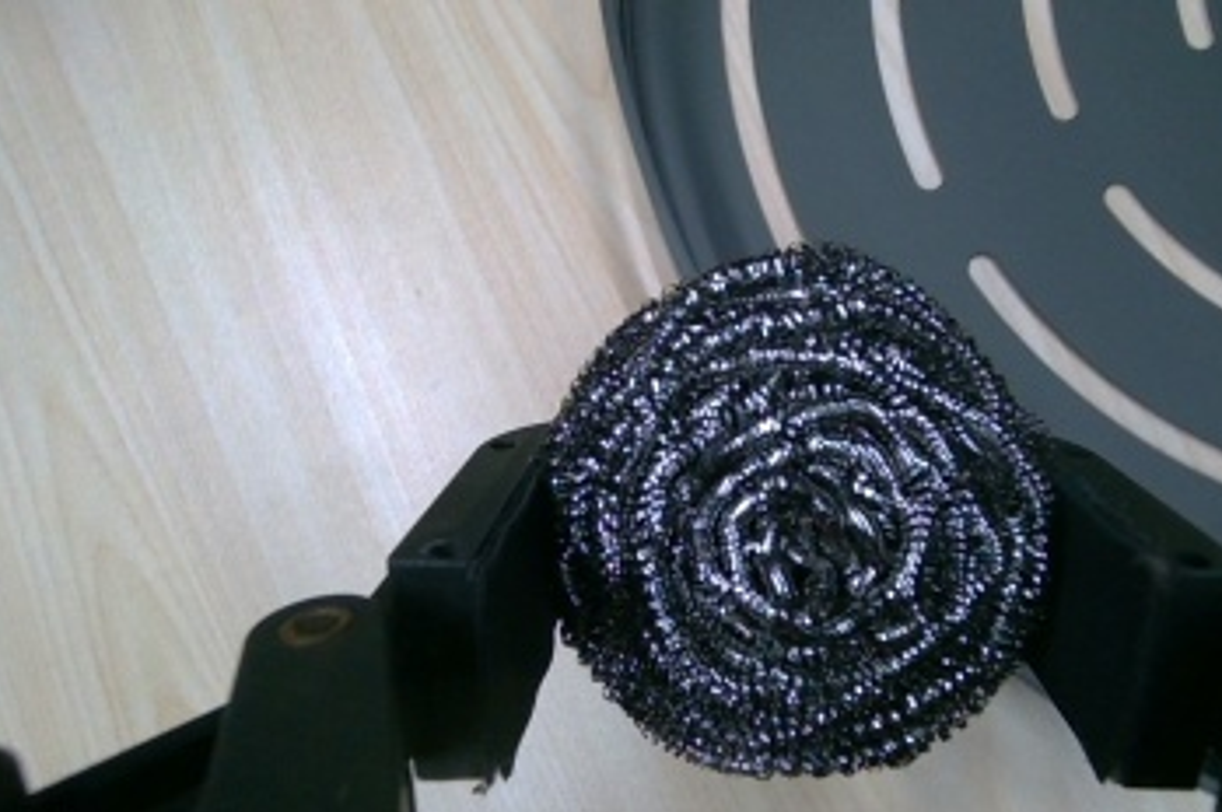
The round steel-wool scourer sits 3 inches from the camera.
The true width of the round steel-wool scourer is 2 inches.
